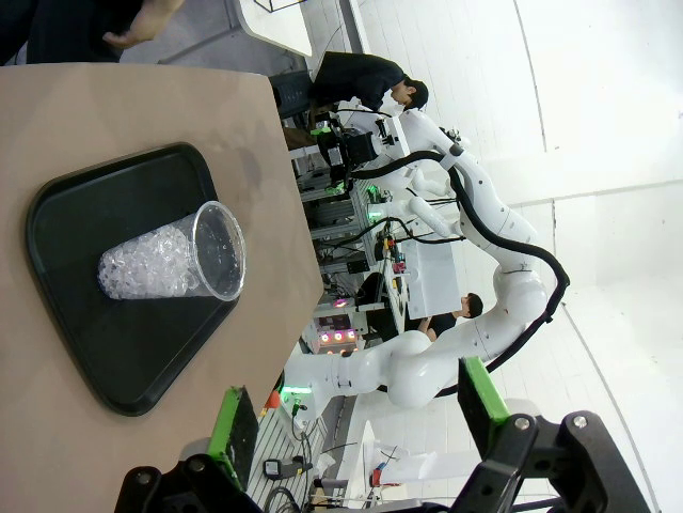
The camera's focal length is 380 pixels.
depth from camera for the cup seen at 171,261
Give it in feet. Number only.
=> 1.0
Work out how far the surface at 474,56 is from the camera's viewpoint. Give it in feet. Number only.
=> 10.5
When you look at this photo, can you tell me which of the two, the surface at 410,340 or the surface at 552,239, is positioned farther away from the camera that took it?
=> surface at 552,239
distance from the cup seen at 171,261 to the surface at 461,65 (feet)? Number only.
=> 12.5
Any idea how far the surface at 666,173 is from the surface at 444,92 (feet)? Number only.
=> 8.4
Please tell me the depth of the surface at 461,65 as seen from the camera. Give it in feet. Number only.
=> 10.8
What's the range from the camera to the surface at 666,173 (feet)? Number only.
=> 9.8
